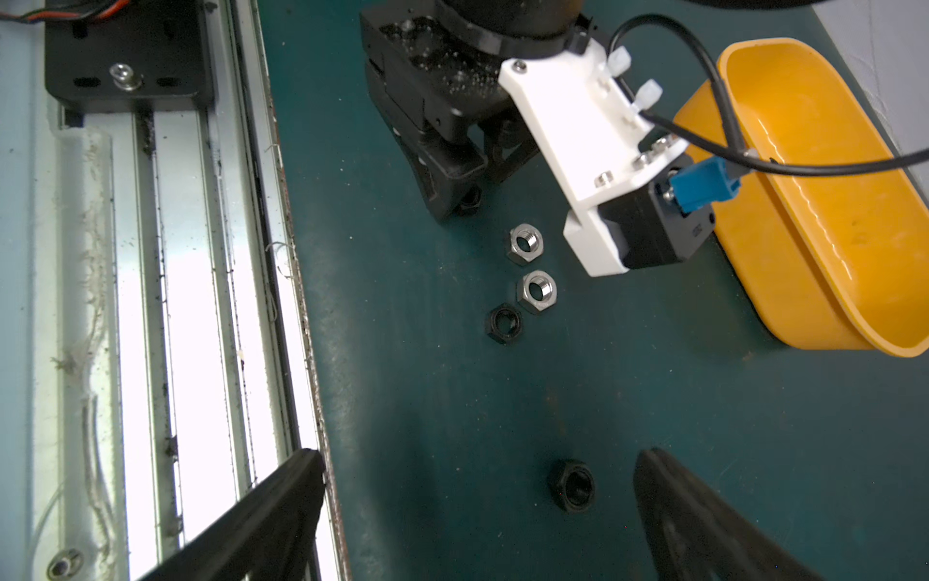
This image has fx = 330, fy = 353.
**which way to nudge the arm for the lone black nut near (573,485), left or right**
right

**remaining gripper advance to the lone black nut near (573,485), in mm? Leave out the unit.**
61

